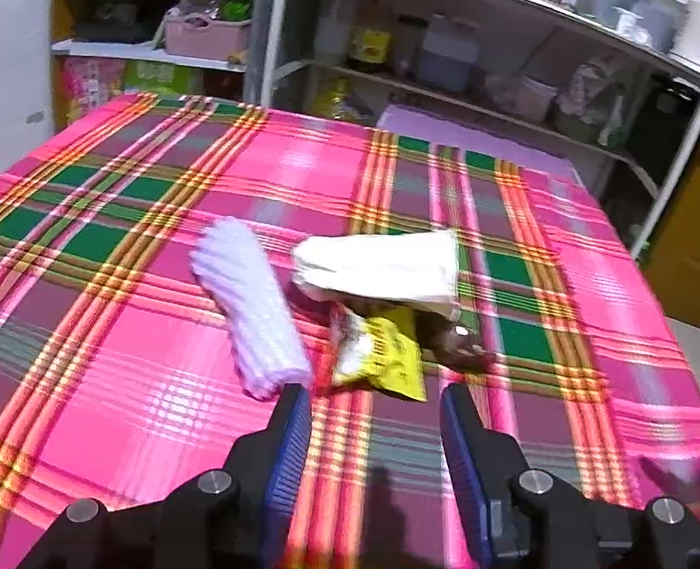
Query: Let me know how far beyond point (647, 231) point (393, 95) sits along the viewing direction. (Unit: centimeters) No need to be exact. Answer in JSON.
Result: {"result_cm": 28}
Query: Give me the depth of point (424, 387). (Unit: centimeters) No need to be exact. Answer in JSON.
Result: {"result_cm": 22}
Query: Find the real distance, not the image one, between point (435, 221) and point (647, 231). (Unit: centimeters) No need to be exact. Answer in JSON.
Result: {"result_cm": 90}
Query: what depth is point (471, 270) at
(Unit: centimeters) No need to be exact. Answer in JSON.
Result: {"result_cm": 31}
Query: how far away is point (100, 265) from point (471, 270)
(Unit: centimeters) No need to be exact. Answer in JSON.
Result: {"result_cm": 25}
